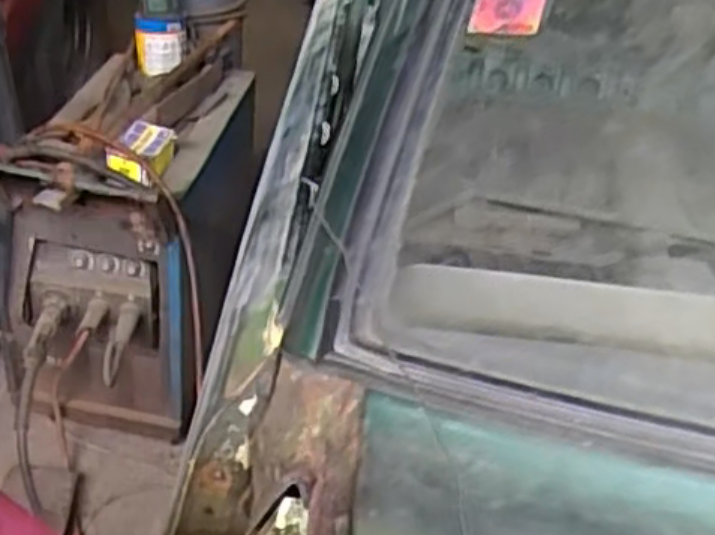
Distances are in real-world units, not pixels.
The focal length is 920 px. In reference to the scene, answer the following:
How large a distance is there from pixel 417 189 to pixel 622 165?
0.121 m

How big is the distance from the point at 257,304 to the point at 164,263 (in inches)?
35.07

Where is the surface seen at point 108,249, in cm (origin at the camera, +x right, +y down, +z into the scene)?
(-43.1, -3.2, 154.4)

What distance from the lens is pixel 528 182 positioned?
59.2cm

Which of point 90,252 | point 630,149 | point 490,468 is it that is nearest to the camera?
point 490,468

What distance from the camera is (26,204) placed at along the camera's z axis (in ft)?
4.877

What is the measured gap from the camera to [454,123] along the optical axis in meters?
0.622

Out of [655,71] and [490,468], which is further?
[655,71]

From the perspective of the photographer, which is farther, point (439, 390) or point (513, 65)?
point (513, 65)

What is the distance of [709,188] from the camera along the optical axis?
1.880ft

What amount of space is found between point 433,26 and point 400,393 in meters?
0.265

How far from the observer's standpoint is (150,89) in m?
1.765

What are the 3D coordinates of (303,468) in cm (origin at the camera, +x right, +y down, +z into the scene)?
(-3.4, 12.3, 56.0)

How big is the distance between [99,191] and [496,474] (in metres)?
1.038

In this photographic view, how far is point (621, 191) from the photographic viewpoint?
1.911ft

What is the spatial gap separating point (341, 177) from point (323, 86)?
420 mm

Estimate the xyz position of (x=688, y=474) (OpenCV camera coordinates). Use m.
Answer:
(0.171, 0.110, 0.513)

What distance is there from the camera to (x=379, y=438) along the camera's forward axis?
54.3 centimetres

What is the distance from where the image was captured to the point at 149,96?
176.4 cm

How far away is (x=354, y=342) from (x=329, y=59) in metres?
0.594

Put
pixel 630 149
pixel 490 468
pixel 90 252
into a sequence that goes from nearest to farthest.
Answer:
1. pixel 490 468
2. pixel 630 149
3. pixel 90 252

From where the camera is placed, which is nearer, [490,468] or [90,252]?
[490,468]

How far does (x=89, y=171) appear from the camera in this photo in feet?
4.692
